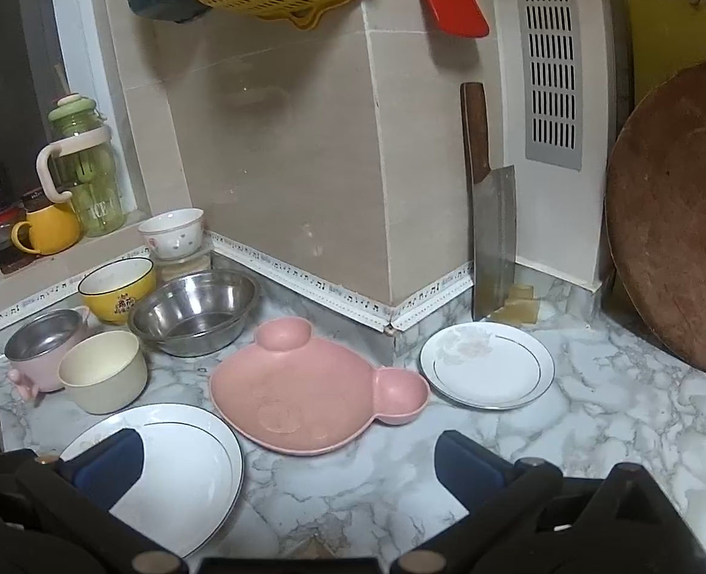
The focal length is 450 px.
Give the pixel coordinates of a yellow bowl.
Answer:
(117, 288)

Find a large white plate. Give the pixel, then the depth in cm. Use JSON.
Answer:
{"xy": [174, 467], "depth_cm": 37.6}

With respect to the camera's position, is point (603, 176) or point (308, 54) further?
point (603, 176)

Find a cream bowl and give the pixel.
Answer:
(105, 364)

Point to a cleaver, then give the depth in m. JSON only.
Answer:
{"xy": [492, 231], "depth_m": 0.552}

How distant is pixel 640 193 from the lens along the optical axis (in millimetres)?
436

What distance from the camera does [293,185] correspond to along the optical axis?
0.53 m

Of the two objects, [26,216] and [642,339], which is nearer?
[642,339]

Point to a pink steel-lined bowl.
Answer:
[40,349]

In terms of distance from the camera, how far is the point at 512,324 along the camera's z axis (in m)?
0.56

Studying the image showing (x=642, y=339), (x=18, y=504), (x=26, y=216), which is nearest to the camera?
(x=18, y=504)

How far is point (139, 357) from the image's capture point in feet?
1.58

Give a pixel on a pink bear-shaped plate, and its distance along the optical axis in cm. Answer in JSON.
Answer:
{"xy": [307, 394], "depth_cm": 47.5}

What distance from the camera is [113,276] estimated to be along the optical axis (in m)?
0.69

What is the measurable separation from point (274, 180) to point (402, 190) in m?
0.19

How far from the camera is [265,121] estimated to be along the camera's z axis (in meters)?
0.52

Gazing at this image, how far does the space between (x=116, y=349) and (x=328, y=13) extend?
467 mm

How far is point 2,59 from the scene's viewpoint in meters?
0.54

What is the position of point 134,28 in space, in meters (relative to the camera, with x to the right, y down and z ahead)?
(-0.344, -0.446, 0.605)

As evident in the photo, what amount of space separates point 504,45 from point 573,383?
1.357 ft

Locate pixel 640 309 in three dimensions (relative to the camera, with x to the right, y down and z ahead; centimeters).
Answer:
(36.8, 1.9, 49.1)

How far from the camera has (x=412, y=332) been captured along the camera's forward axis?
1.652 feet

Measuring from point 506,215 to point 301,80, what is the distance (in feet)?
0.99
